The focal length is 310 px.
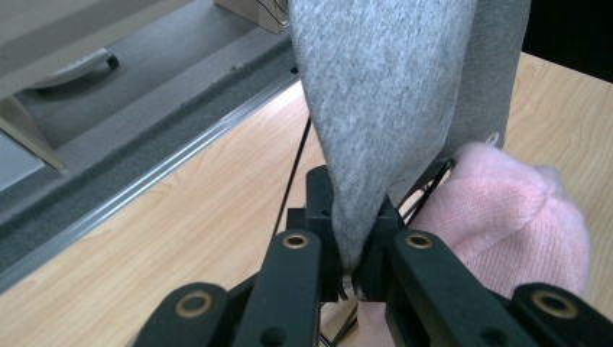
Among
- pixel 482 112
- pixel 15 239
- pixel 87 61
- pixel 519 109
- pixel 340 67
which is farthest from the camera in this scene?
pixel 87 61

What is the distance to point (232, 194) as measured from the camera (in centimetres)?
37.2

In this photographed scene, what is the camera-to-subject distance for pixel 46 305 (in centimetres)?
31.7

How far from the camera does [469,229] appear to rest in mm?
137

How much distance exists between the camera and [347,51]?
68 millimetres

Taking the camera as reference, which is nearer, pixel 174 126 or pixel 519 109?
pixel 519 109

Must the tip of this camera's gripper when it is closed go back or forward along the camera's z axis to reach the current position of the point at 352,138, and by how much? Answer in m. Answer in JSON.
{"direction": "back", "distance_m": 0.041}

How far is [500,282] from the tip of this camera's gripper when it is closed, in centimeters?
8.3

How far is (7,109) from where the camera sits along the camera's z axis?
1167 millimetres

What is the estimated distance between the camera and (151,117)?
1.33m

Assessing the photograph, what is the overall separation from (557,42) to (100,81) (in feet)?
6.29

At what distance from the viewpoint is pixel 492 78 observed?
137mm

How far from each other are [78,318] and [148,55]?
1598 mm

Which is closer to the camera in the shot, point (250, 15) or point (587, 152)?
point (587, 152)

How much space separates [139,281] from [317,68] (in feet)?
1.10

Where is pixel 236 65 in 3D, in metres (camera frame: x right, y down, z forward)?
(-0.333, -0.509, 1.476)

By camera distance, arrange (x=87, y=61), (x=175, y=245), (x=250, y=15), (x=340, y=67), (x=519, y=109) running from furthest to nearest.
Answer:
1. (x=250, y=15)
2. (x=87, y=61)
3. (x=519, y=109)
4. (x=175, y=245)
5. (x=340, y=67)

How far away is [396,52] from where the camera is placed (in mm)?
70

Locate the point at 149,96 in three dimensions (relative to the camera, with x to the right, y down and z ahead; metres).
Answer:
(-0.709, -0.349, 1.406)

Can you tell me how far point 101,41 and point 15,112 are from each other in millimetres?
498

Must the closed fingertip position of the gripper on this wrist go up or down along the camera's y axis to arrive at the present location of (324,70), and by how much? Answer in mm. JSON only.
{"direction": "up", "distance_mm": 30}

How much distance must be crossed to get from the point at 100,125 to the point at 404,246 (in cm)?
157.0

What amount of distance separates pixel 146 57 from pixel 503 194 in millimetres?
1809

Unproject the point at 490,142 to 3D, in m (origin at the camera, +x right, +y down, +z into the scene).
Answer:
(0.099, -0.017, 0.169)

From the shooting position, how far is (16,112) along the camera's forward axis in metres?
1.25

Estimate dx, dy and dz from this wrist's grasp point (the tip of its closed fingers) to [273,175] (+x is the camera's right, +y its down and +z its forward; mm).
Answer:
(-50, -5, 268)

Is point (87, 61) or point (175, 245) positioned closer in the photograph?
point (175, 245)
